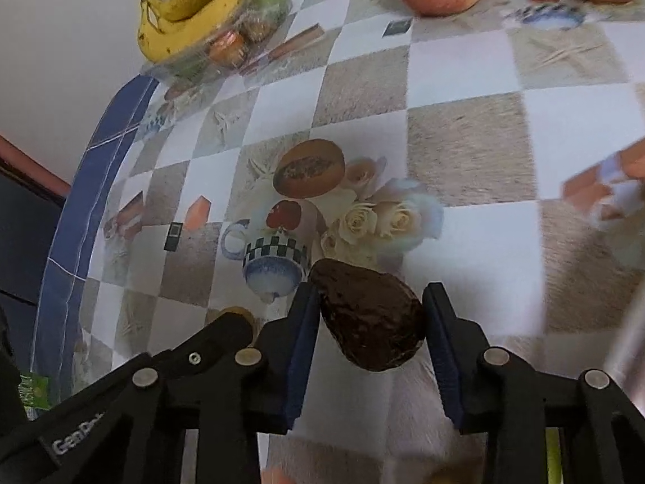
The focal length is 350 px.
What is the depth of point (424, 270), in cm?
15.4
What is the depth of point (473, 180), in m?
0.160
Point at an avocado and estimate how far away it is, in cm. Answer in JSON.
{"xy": [369, 316], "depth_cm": 10.7}
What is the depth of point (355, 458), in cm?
12.7
